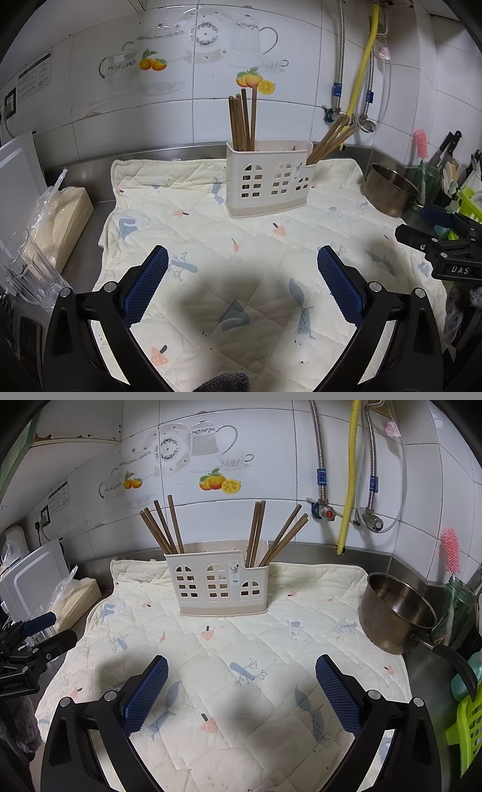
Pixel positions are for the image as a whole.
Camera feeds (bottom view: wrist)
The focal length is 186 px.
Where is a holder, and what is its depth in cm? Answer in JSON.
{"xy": [217, 582], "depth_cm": 34.4}
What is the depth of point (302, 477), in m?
0.340
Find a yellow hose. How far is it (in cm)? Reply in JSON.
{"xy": [351, 475], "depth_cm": 28.7}
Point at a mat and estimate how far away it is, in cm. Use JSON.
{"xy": [271, 641], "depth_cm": 32.4}
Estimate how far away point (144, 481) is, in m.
0.359
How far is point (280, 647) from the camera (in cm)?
31.1
